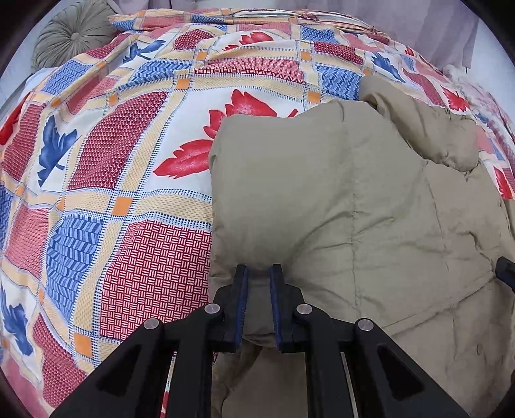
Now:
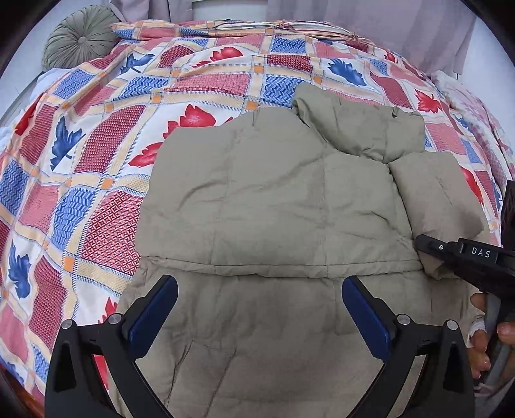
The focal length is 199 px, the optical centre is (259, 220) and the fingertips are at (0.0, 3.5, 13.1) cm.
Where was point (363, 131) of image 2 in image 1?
[441, 136]
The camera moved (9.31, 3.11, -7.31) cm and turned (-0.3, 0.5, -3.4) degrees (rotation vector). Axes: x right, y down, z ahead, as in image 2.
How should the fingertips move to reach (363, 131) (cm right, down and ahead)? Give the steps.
In image 1: (441, 136)
Lens distortion: too large to triangulate
Depth ~ 23.2 cm
Right of the camera ~ 14.6 cm
Down from the camera ~ -12.5 cm
From the fingertips = (right, down, depth) - fingertips = (14.6, -12.5, 23.2) - (0.0, 3.5, 13.1) = (14.6, -16.0, 10.1) cm
If I closed now, would that point be between the fingertips? no
